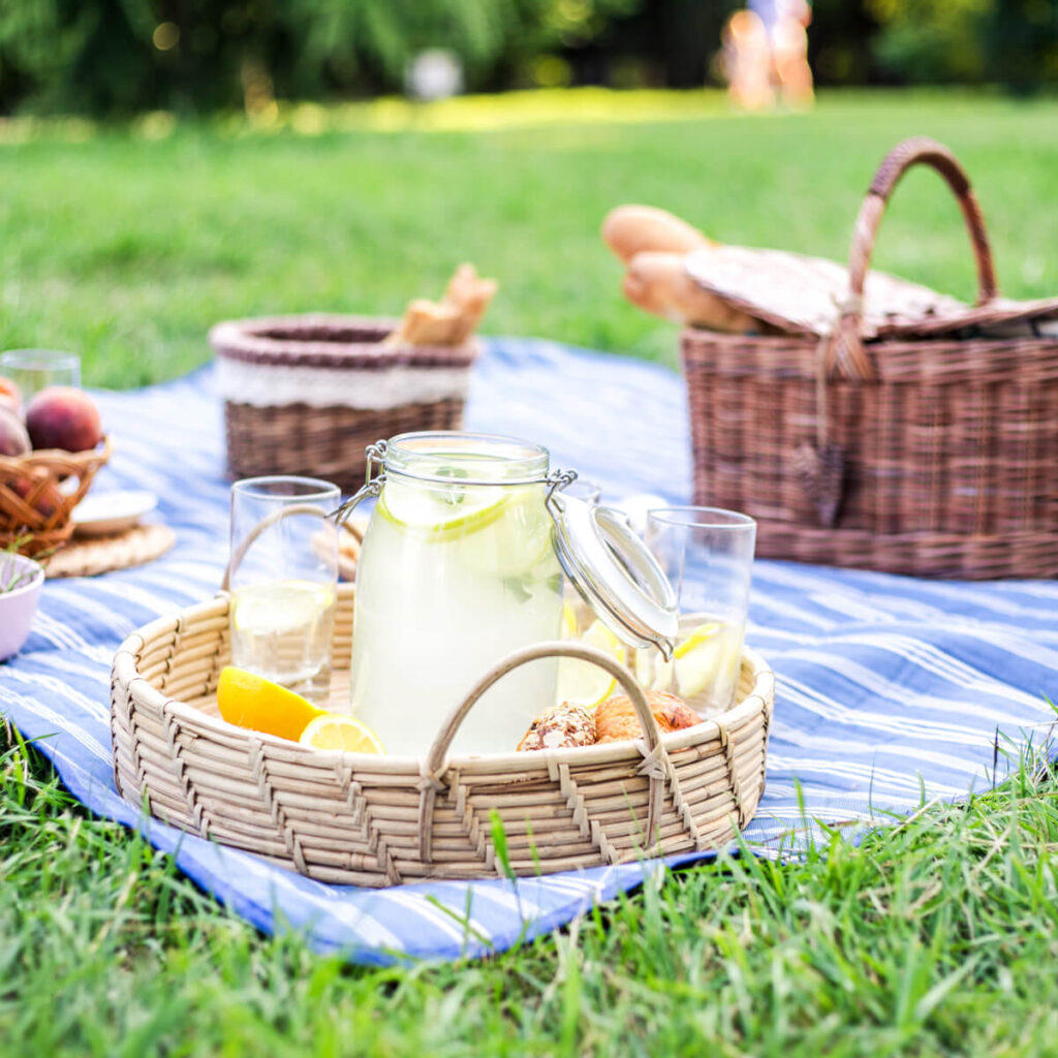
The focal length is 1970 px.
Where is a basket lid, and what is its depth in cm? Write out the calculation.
Pixel: (812, 291)
Endpoints: (688, 270), (969, 310)
Apparent size = √((969 − 688)² + (310 − 270)²) = 284 px
Physical size ≈ 24.1 cm
Depth = focal length × physical size ÷ apparent size = 1970 × 24.1 ÷ 284 = 167.2 cm
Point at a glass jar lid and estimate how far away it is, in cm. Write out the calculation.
Pixel: (615, 571)
Endpoints: (554, 487), (672, 650)
Apparent size = √((672 − 554)² + (650 − 487)²) = 201 px
Physical size ≈ 10.9 cm
Depth = focal length × physical size ÷ apparent size = 1970 × 10.9 ÷ 201 = 106.8 cm
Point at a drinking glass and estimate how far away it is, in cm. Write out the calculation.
Pixel: (283, 581)
Endpoints: (279, 477), (290, 689)
Apparent size = √((290 − 279)² + (689 − 477)²) = 212 px
Physical size ≈ 13.7 cm
Depth = focal length × physical size ÷ apparent size = 1970 × 13.7 ÷ 212 = 127.3 cm
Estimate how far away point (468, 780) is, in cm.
100.3
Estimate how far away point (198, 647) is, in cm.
124.5
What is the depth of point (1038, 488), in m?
1.58
